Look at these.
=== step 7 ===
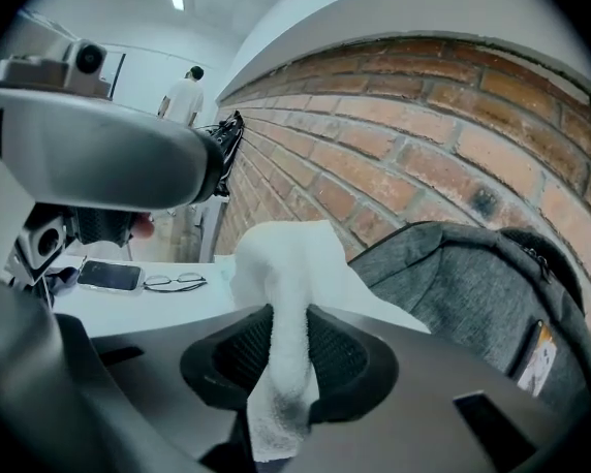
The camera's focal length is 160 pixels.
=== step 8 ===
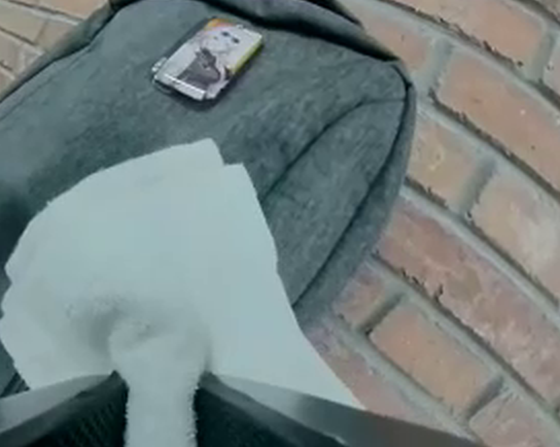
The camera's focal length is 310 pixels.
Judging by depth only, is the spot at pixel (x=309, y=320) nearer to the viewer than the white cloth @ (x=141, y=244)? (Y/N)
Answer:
N
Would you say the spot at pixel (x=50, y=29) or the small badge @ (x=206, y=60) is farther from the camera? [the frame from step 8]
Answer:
The spot at pixel (x=50, y=29).
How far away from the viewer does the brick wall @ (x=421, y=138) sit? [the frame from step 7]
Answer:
Approximately 0.16m.
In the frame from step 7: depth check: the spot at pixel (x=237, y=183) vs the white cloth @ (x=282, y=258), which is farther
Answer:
The spot at pixel (x=237, y=183) is more distant.
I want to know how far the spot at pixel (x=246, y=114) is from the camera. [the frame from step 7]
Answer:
Roughly 0.77m from the viewpoint.
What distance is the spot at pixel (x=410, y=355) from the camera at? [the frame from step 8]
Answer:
That's 0.25m.
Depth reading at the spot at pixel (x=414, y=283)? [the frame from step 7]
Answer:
The spot at pixel (x=414, y=283) sits about 0.10m away.
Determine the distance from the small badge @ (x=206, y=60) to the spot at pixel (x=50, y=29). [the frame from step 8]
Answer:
The distance is about 0.37m.
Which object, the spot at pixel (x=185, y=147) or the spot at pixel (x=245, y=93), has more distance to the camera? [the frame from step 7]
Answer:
The spot at pixel (x=245, y=93) is further.
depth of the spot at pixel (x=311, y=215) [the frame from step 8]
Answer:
About 0.14m.
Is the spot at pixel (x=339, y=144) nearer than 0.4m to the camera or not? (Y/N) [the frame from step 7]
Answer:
Y
